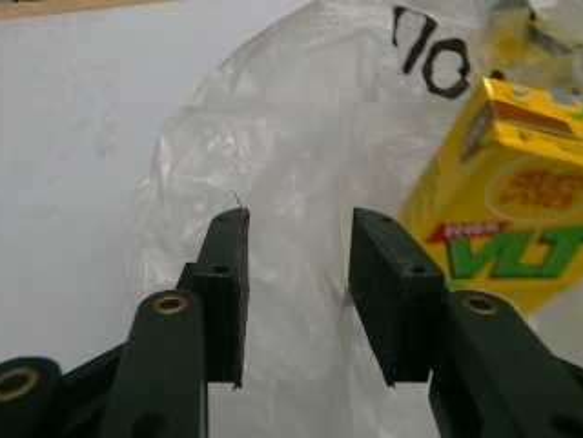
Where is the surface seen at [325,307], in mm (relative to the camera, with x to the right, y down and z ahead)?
(15, 41, 185)

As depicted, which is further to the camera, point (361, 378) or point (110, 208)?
point (110, 208)

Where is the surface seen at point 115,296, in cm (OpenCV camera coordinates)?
(-8.4, 3.7, 18.2)

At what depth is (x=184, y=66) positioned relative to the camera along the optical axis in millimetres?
306

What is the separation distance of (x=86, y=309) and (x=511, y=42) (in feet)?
0.73

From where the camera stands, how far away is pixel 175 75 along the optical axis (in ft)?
0.97

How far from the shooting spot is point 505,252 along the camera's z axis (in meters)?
0.16

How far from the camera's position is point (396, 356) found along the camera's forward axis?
8.0 cm

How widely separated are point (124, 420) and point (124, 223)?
0.580 feet

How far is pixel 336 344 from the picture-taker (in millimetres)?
178

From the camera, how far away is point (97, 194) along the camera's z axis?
0.22 m

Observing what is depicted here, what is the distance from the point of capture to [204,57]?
12.51 inches

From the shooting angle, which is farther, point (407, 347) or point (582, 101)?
point (582, 101)

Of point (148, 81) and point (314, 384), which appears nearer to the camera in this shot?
point (314, 384)

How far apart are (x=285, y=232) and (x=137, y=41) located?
23.0 centimetres

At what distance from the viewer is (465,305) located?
0.237 ft

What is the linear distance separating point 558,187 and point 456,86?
0.07 meters

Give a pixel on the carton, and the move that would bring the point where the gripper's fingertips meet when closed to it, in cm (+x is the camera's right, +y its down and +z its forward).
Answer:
(538, 219), offset (8.6, -0.7, 3.2)
